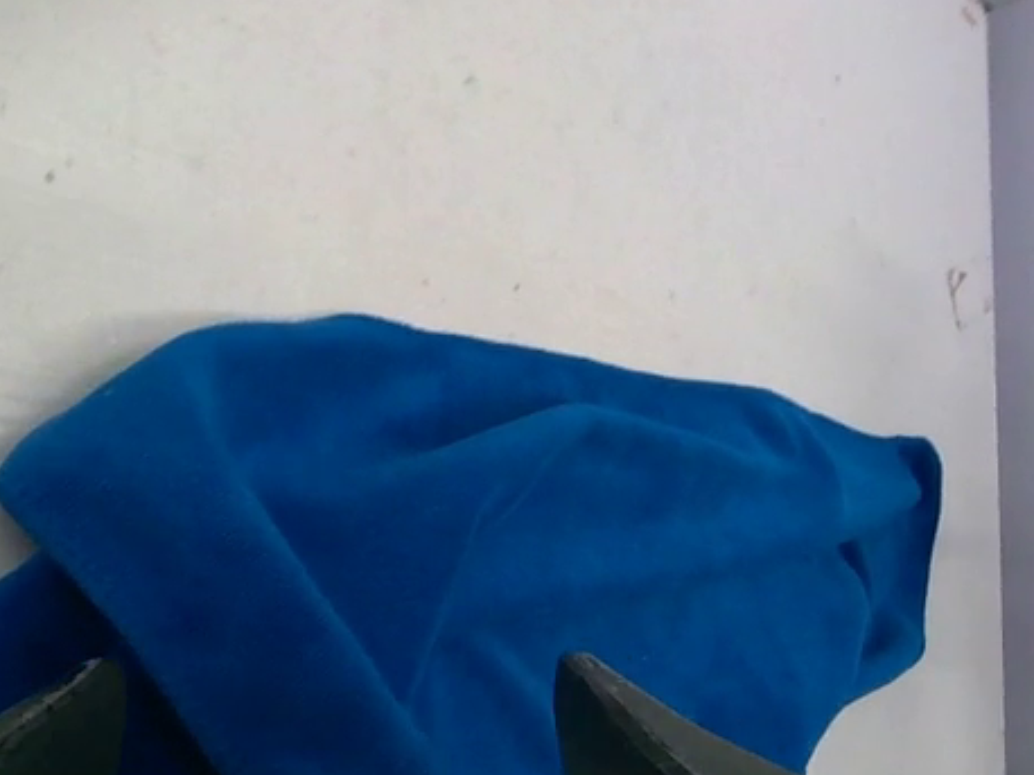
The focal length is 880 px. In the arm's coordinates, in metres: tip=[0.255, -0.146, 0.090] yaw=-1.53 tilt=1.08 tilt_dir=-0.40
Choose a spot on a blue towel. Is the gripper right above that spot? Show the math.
Blue towel: pixel (342, 532)
Going straight down, the gripper lands at: (254, 658)
Offset right in the image ~ 0.046 m
Offset up in the image ~ 0.028 m
Image right, in the arm's axes = (cos(yaw), sin(yaw)) = (cos(-1.53), sin(-1.53)) = (0.041, -0.999)
Image up, in the arm's axes = (-sin(yaw), cos(yaw)) = (0.999, 0.041)
Move = offset right * image right + offset up * image up = 0.046 * (0.041, -0.999) + 0.028 * (0.999, 0.041) = (0.030, -0.045) m
New position = tip + move = (0.255, -0.146) + (0.030, -0.045) = (0.285, -0.191) m
Length of the move = sqrt(0.030**2 + (-0.045)**2) = 0.054 m
Lined up (within 0.02 m)? 0.054 >= 0.02, so no
